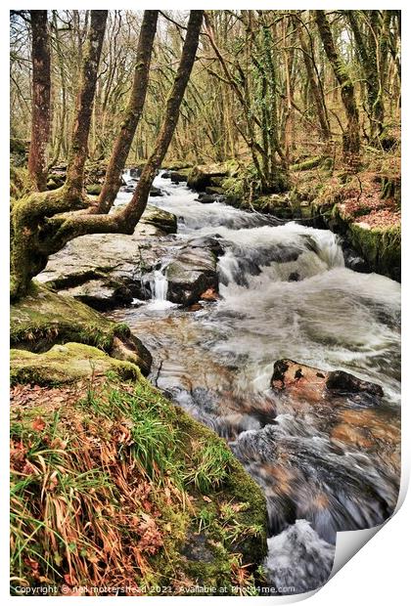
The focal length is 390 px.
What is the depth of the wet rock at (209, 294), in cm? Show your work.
Edges: (200, 297), (219, 297)
Actual size ≈ 22.9 cm
Size in the image = 219 - 200 = 19 px
Depth = focal length * actual size / size in the image = 390 * 22.9 / 19 = 470.1 cm
